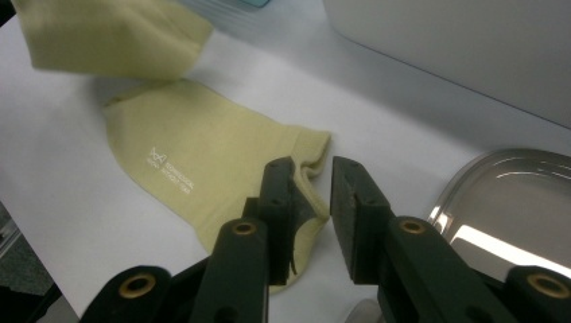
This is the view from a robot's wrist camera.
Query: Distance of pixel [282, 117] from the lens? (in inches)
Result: 7.1 inches.
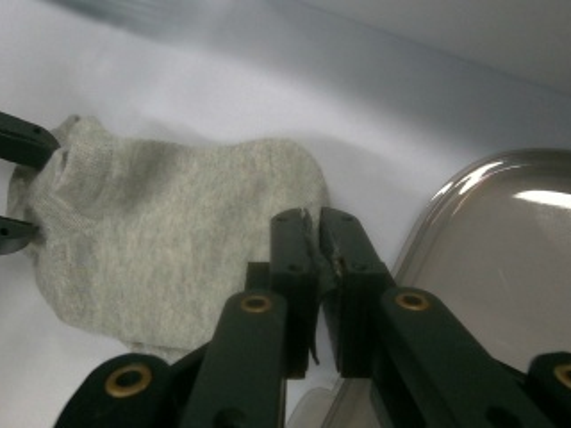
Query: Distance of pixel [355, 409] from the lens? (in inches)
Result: 4.5 inches.
